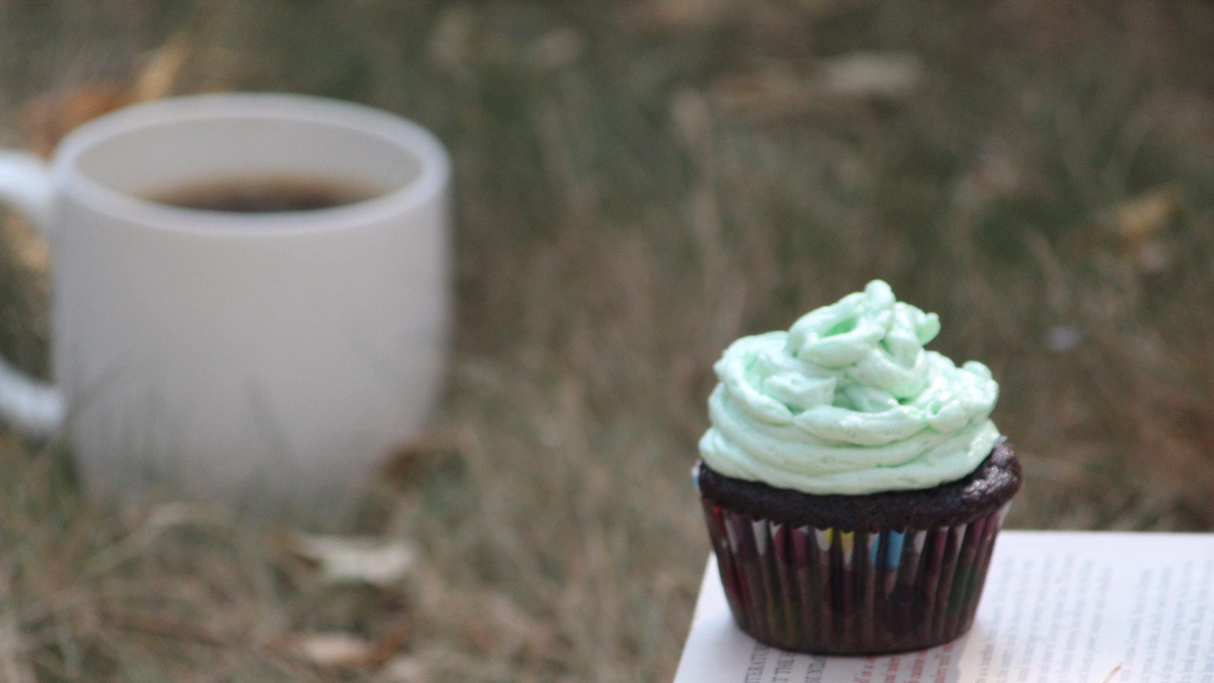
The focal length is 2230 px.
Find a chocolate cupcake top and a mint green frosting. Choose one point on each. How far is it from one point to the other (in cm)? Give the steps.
Chocolate cupcake top: at (882, 504), depth ≈ 46.9 cm
Mint green frosting: at (850, 402), depth ≈ 47.4 cm
Offset across the image ≈ 2.2 cm
Depth offset = 47.4 − 46.9 = 0.5 cm
Total distance = √(offset across the image² + depth offset²) = √(2.2² + 0.5²) = 2.3 cm
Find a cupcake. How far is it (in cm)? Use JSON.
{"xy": [852, 481], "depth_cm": 46.7}
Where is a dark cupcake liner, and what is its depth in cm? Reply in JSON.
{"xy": [852, 580], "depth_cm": 47.6}
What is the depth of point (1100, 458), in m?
0.706
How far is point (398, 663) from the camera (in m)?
0.676
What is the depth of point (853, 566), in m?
0.473
